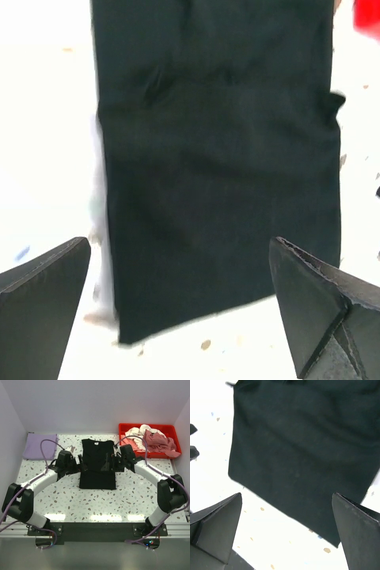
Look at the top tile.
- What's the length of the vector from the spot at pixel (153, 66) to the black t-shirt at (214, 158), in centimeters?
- 8.6 centimeters
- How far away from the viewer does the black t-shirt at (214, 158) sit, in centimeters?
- 25.9 centimeters
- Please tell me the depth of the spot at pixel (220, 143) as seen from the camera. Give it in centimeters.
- 26.0 centimeters
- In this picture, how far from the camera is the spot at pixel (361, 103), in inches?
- 14.1 inches
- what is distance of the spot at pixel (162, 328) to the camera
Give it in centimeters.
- 25.2 centimeters
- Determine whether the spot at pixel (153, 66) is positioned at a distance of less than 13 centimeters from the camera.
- no
